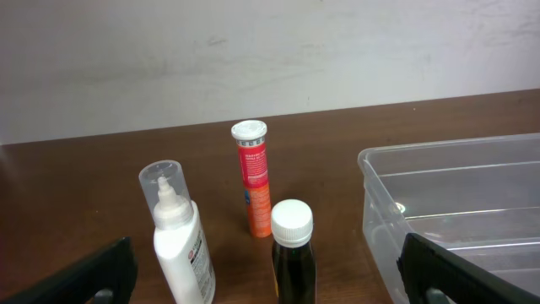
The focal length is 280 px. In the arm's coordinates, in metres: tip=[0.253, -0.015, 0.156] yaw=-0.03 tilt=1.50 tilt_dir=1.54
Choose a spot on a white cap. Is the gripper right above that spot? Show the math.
White cap: at (291, 211)
Where the gripper would land: below the picture
Gap right in the picture ≈ 0.012 m
Gap up in the picture ≈ 0.081 m
Picture right, in the arm's axes = (cos(yaw), sin(yaw)) = (cos(-0.03), sin(-0.03)) = (1.000, -0.030)
Picture up, in the arm's axes = (-sin(yaw), cos(yaw)) = (0.030, 1.000)
Move = gap right · picture right + gap up · picture up = 0.012 · (1.000, -0.030) + 0.081 · (0.030, 1.000) = (0.014, 0.081) m
Target = tip + move = (0.253, -0.015) + (0.014, 0.081) = (0.267, 0.066) m
Distance to move = √(0.014² + 0.081²) = 0.082 m
Lined up (within 0.02 m)? 0.082 ≥ 0.02, so no
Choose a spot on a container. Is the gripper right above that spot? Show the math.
Container: at (248, 131)
Where the gripper would land: below the picture
Gap right in the picture ≈ -0.023 m
Gap up in the picture ≈ 0.169 m
Picture right, in the arm's axes = (cos(yaw), sin(yaw)) = (cos(-0.03), sin(-0.03)) = (1.000, -0.030)
Picture up, in the arm's axes = (-sin(yaw), cos(yaw)) = (0.030, 1.000)
Move = gap right · picture right + gap up · picture up = -0.023 · (1.000, -0.030) + 0.169 · (0.030, 1.000) = (-0.018, 0.170) m
Target = tip + move = (0.253, -0.015) + (-0.018, 0.170) = (0.235, 0.155) m
Distance to move = √((-0.018)² + 0.170²) = 0.171 m
Lined up (within 0.02 m)? 0.171 ≥ 0.02, so no
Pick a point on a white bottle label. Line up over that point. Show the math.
White bottle label: at (197, 256)
Where the gripper would land: below the picture
Gap right in the picture ≈ -0.064 m
Gap up in the picture ≈ 0.081 m
Picture right, in the arm's axes = (cos(yaw), sin(yaw)) = (cos(-0.03), sin(-0.03)) = (1.000, -0.030)
Picture up, in the arm's axes = (-sin(yaw), cos(yaw)) = (0.030, 1.000)
Move = gap right · picture right + gap up · picture up = -0.064 · (1.000, -0.030) + 0.081 · (0.030, 1.000) = (-0.062, 0.083) m
Target = tip + move = (0.253, -0.015) + (-0.062, 0.083) = (0.191, 0.068) m
Distance to move = √((-0.062)² + 0.083²) = 0.104 m
Lined up before the move (within 0.02 m)? 0.104 ≥ 0.02, so no
